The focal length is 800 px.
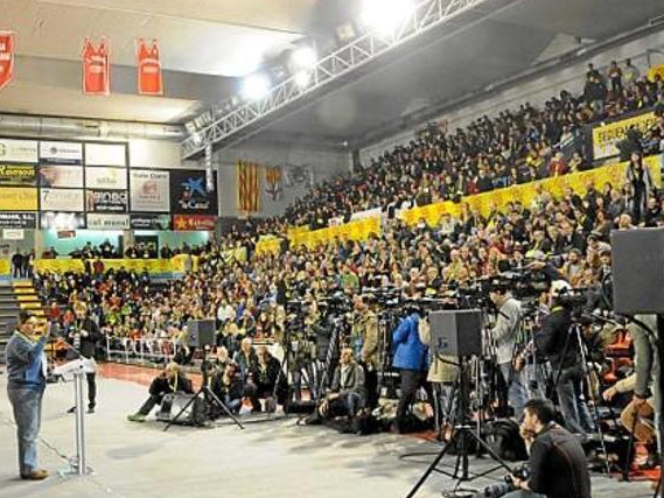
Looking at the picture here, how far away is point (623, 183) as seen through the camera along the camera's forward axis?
13.5 metres

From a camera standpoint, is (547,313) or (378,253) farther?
(378,253)

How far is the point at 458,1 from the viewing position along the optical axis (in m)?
16.2

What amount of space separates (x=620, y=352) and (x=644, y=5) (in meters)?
12.5

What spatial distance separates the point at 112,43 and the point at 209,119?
6762mm

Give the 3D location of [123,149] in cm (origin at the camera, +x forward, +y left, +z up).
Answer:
(2912, 772, 367)

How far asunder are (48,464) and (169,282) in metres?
21.0

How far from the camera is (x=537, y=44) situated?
73.1 feet

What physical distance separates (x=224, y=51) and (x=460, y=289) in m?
15.8

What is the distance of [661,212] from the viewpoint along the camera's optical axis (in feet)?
36.8

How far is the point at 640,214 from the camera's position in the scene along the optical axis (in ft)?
39.4

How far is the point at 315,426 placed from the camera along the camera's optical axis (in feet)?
31.9

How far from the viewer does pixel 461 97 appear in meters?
25.1

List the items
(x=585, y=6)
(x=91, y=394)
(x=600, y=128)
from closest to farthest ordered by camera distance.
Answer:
(x=91, y=394) < (x=600, y=128) < (x=585, y=6)

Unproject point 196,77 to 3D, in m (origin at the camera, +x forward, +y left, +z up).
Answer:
(25.34, 4.33, 5.48)

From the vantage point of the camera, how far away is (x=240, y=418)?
10545mm

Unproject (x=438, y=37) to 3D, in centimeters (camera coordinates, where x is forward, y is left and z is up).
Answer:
(1752, -227, 456)

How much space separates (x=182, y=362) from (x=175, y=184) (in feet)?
54.0

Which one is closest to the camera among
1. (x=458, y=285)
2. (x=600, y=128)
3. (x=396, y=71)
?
(x=458, y=285)

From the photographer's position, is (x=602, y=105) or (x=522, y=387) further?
(x=602, y=105)

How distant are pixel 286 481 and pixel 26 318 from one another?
109 inches

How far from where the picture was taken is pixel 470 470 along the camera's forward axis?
6.96 metres

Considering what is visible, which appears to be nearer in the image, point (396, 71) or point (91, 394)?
point (91, 394)
